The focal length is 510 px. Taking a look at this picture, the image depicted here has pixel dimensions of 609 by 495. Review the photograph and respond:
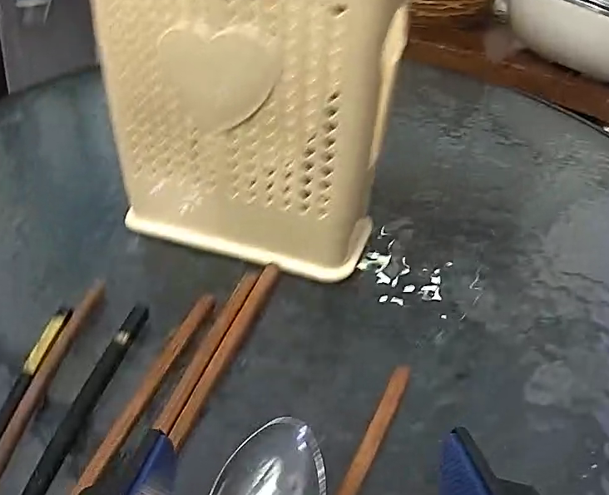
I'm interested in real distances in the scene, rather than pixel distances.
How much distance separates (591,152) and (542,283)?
0.816 feet

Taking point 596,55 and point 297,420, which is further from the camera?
point 596,55

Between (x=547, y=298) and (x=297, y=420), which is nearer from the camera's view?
(x=297, y=420)

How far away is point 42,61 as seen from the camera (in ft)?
2.71

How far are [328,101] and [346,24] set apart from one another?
34 mm

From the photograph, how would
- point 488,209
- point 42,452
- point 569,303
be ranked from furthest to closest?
point 488,209 > point 569,303 > point 42,452

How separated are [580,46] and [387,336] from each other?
24.27 inches

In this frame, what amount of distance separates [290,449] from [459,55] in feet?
2.15

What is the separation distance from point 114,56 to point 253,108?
75mm

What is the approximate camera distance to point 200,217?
0.26m

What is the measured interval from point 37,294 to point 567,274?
297mm

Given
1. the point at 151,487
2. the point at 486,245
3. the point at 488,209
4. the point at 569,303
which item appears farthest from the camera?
the point at 488,209

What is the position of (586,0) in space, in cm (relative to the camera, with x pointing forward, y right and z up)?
(56.8, 38.3, 35.1)

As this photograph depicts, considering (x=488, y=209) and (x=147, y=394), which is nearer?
(x=147, y=394)

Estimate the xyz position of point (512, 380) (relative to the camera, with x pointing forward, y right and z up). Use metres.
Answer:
(0.211, 0.093, -0.058)

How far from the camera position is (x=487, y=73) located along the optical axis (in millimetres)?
667

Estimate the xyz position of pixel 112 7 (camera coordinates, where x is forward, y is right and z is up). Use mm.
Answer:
(202, -85, 111)

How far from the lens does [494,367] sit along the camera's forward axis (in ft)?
0.71

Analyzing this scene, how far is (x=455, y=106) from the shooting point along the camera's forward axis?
0.48 meters

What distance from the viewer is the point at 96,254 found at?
0.26 metres

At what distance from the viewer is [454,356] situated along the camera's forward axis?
0.726 feet

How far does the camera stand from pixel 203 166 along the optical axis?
24.3 cm

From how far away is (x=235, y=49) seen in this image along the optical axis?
0.648ft
